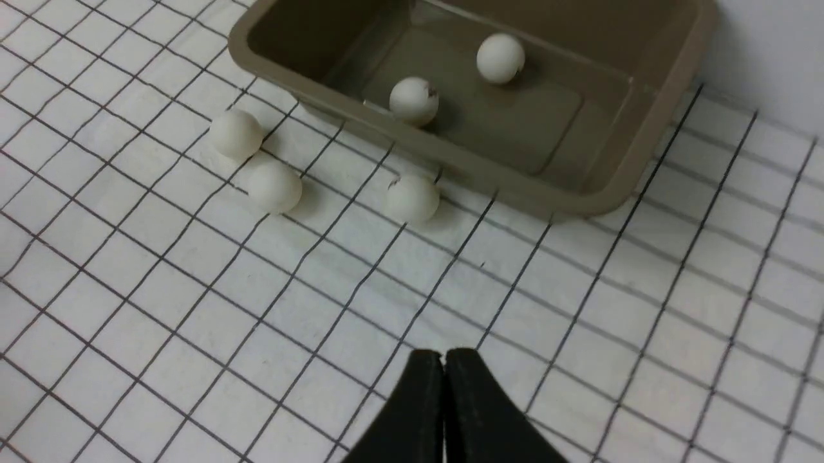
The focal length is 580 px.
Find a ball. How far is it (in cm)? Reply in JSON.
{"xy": [502, 55], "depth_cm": 45.9}
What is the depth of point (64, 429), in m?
0.39
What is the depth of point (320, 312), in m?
0.41
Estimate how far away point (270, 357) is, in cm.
39.9
